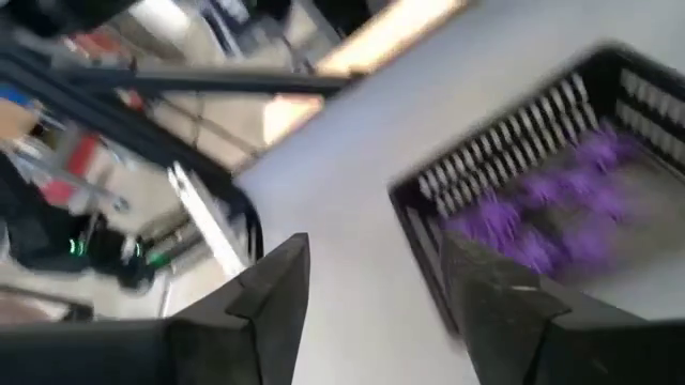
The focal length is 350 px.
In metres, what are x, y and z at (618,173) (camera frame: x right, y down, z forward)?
(0.165, -0.010, 0.205)

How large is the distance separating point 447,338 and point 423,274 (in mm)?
61

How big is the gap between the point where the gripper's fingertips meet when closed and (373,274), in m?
0.18

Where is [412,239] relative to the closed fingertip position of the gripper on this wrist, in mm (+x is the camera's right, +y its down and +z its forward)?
(33, 11, 106)

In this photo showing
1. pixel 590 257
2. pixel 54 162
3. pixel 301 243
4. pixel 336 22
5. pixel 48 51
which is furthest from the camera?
pixel 54 162

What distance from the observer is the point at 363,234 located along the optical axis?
31.0 centimetres

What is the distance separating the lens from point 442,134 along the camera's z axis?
0.31 m

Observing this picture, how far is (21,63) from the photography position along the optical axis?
271 millimetres

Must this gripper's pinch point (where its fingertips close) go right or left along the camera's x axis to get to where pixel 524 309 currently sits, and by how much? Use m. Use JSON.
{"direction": "right", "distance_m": 0.024}

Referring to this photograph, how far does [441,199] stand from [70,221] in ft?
1.66

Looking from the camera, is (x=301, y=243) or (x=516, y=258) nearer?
(x=301, y=243)

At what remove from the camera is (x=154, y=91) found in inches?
11.96

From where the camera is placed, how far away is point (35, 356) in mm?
35

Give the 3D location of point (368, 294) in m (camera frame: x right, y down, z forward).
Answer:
(0.021, 0.083, 0.278)

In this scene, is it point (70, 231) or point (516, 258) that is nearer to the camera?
point (516, 258)

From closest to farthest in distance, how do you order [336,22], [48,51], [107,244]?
[48,51], [107,244], [336,22]

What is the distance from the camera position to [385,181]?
1.055 feet

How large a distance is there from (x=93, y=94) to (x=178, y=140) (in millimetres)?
80

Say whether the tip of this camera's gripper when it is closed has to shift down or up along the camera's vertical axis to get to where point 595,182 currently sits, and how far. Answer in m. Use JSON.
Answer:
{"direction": "up", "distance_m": 0.024}

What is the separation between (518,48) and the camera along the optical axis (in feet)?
0.98

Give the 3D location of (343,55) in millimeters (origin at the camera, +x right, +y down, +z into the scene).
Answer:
(1, -191, 486)

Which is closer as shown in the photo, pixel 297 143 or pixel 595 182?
pixel 595 182

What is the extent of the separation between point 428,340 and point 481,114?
18.7cm

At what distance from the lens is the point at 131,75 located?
11.44 inches

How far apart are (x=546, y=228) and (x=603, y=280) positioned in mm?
40

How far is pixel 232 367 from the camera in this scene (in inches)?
1.93

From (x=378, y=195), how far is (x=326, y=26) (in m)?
1.44
